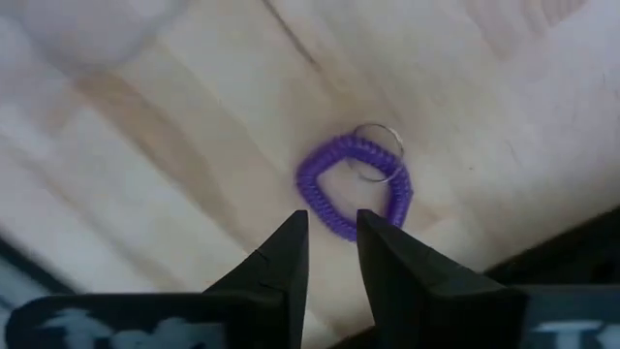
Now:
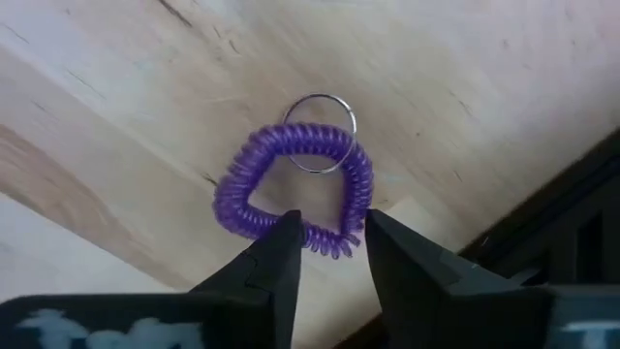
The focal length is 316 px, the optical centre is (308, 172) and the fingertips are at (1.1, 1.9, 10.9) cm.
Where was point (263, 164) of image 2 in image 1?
[327, 163]
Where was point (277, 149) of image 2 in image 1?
[341, 154]
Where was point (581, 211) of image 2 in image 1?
[599, 254]
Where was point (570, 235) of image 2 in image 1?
[585, 271]
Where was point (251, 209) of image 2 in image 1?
[319, 199]
